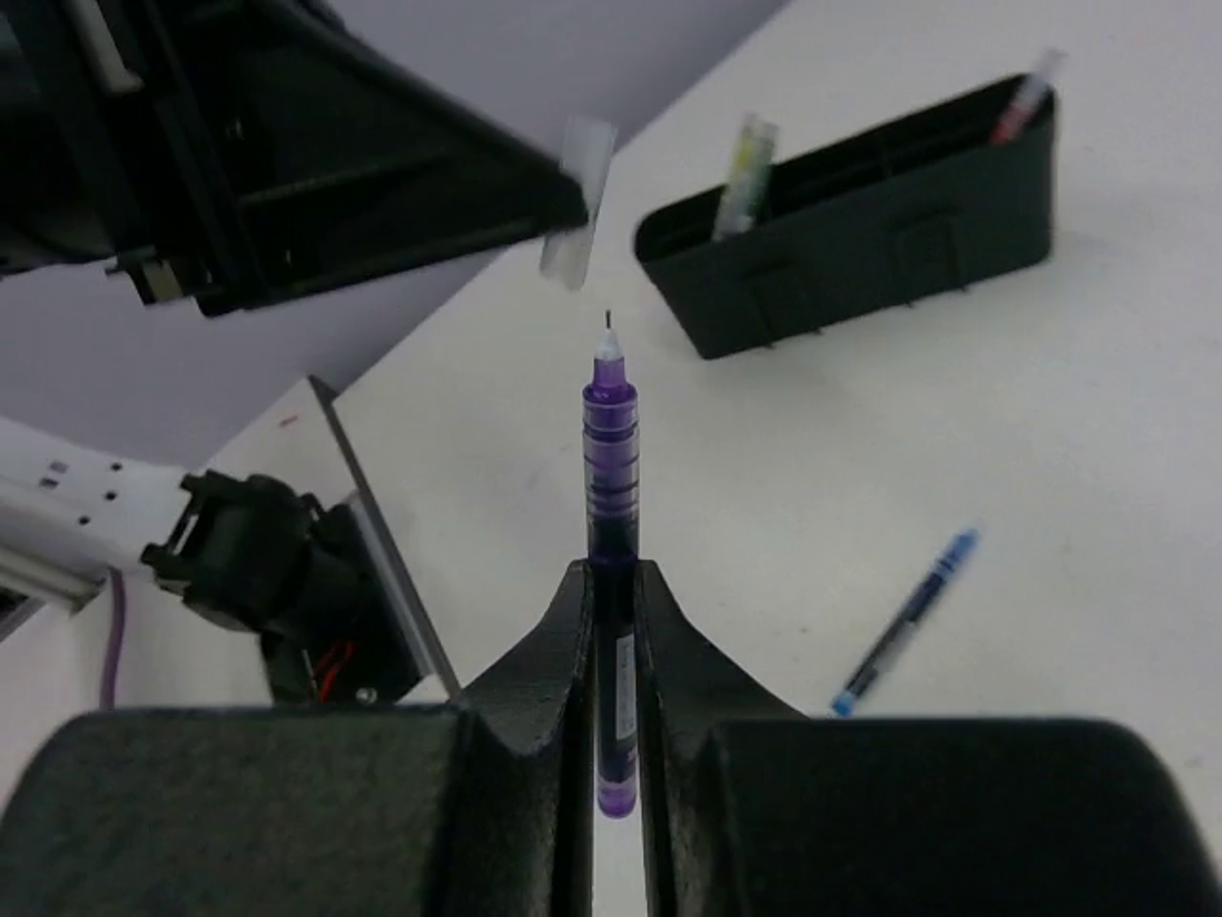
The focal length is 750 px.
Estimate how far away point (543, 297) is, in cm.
65.8
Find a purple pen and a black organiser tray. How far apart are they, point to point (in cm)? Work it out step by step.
Purple pen: at (608, 400), depth ≈ 12.4 cm
Black organiser tray: at (905, 211), depth ≈ 41.7 cm
Difference across the image ≈ 20.8 cm
Depth difference = 41.7 − 12.4 = 29.3 cm
Total distance = √(difference across the image² + depth difference²) = √(20.8² + 29.3²) = 35.9 cm
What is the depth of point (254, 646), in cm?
58.2
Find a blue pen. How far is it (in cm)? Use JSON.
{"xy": [905, 621], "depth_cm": 37.5}
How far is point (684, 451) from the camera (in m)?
0.500
